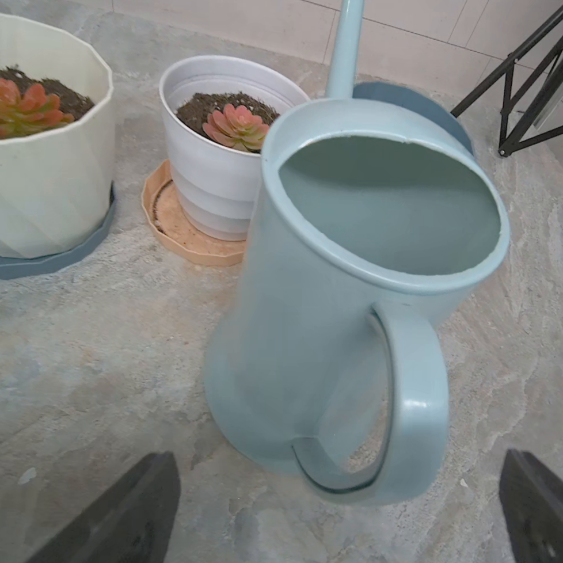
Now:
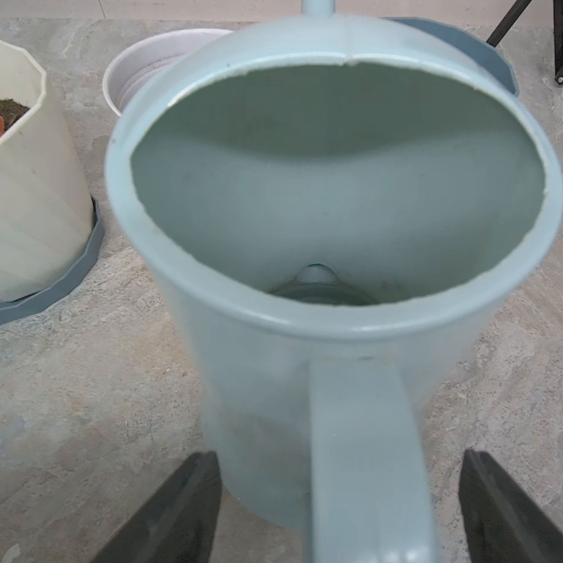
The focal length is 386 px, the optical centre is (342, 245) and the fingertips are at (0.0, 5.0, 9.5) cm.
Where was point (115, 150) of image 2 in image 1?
[269, 165]
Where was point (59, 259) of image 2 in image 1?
[82, 228]
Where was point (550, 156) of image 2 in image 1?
[504, 214]
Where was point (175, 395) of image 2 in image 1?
[178, 359]
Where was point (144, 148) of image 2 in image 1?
[282, 167]
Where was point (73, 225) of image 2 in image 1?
[102, 200]
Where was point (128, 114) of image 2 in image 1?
[273, 140]
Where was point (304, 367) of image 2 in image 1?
[369, 307]
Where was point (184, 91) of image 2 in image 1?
[310, 134]
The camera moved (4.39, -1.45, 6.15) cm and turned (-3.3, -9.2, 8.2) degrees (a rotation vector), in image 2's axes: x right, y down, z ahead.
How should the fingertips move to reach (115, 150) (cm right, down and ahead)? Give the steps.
Same point in image 1: (269, 165)
Lens distortion: small
With the camera's turn undone = (269, 165) rotated by (3.3, 9.2, -8.2) degrees = (319, 150)
Shift in x = 319 − 115 = 204 px
Pixels from centre = 319 − 342 = -23 px
Depth = (focal length × move right − pixels from centre × move ahead) ÷ shift = (386 × 4.39 − (-23) × 6.15) ÷ 204 = (1694.54 − (-141.45)) ÷ 204 = 1835.99 ÷ 204 = 9.0 cm
Right of the camera = (x − centre x) × depth ÷ focal length = (115 − 342) × 9.0 ÷ 386 = -5.3 cm
Down from the camera = (y − centre y) × depth ÷ focal length = (150 − 245) × 9.0 ÷ 386 = -2.2 cm
From the fingertips = (right, down, depth) − fingertips = (-5.3, -2.2, 9.0) − (0.0, 5.0, 9.5) = (-5.3, -7.2, -0.5) cm
Is that point where the fingertips would close? no
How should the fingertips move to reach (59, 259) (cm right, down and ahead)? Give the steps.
Same point in image 1: (82, 228)
Lens distortion: small
With the camera's turn undone = (82, 228) rotated by (3.3, 9.2, -8.2) degrees = (162, 238)
Shift in x = 162 − 59 = 103 px
Pixels from centre = 162 − 342 = -180 px
Depth = (focal length × move right − pixels from centre × move ahead) ÷ shift = (386 × 4.39 − (-180) × 6.15) ÷ 103 = (1694.54 − (-1107)) ÷ 103 = 2801.54 ÷ 103 = 27.2 cm
Right of the camera = (x − centre x) × depth ÷ focal length = (59 − 342) × 27.2 ÷ 386 = -19.9 cm
Down from the camera = (y − centre y) × depth ÷ focal length = (259 − 245) × 27.2 ÷ 386 = 1.0 cm
From the fingertips = (right, down, depth) − fingertips = (-19.9, 1.0, 27.2) − (0.0, 5.0, 9.5) = (-19.9, -4.0, 17.7) cm
Is that point where the fingertips would close? no
